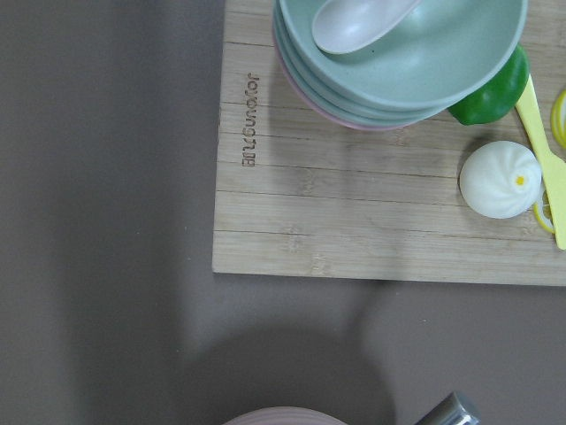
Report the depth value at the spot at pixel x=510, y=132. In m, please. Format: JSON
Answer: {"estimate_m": 0.332}
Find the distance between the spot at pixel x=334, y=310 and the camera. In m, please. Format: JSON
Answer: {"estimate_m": 0.346}
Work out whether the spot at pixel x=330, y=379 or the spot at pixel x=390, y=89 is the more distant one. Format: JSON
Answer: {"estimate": "spot at pixel x=330, y=379"}
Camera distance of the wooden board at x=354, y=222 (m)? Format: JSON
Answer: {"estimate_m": 0.326}
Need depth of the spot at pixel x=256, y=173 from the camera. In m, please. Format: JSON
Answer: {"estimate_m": 0.316}
